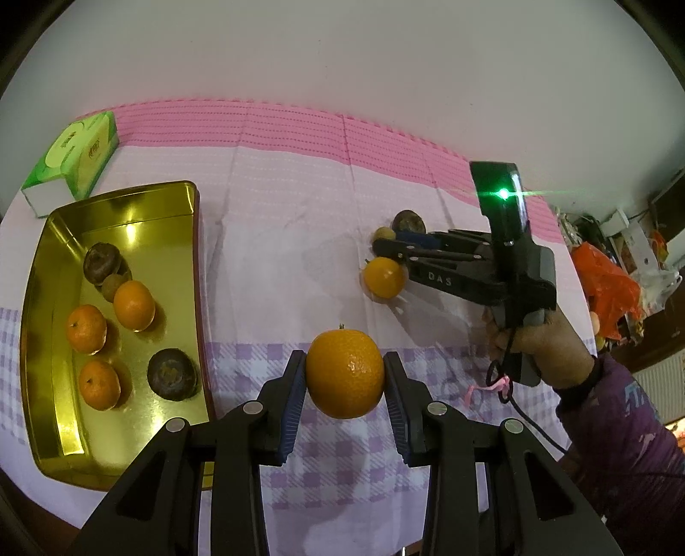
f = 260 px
[request] Which of pixel <510, 216> or pixel <248, 273> is the shorter distance from the camera? Format: JSON
[reply] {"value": "pixel <510, 216>"}
[request] Depth of pixel <533, 114> from the viewer? [cm] Format: JSON
[reply] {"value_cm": 34.9}
[request] How far away from the viewer does pixel <208, 293> sit? [cm] Format: JSON
[reply] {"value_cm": 20.4}
